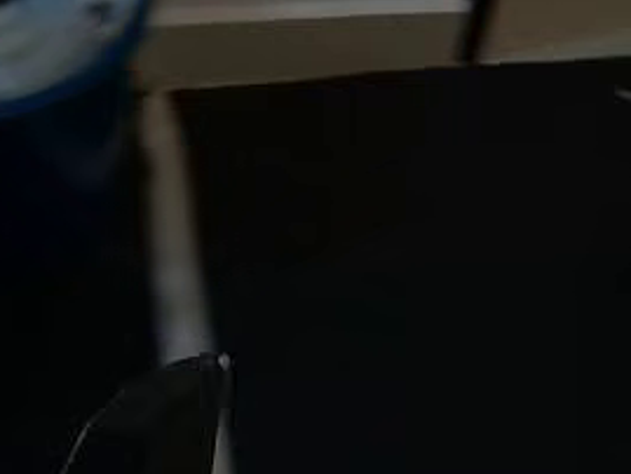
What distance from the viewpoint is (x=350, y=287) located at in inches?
35.63

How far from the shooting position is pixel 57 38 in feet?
2.365

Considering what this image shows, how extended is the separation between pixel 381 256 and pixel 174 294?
19.7cm

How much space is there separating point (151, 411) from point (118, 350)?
80.1cm

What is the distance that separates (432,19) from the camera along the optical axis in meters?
1.028

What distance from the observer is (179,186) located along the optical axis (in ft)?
3.161

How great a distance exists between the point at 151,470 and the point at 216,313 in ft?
2.657

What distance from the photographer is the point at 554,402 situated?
2.759ft

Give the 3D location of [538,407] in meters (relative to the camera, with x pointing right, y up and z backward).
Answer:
(0.200, -0.153, -0.838)

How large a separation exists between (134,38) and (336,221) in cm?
30.4

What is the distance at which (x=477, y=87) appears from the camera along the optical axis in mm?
1057

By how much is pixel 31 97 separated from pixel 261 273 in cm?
30.3

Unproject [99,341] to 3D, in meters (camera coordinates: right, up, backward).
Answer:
(-0.190, -0.094, -0.876)

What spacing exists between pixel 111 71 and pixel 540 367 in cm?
45.3

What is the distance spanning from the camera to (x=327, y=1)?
1.012 meters

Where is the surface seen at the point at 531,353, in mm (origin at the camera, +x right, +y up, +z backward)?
(200, -108, -867)

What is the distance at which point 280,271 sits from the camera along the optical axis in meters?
0.915

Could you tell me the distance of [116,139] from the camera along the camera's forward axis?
824 millimetres
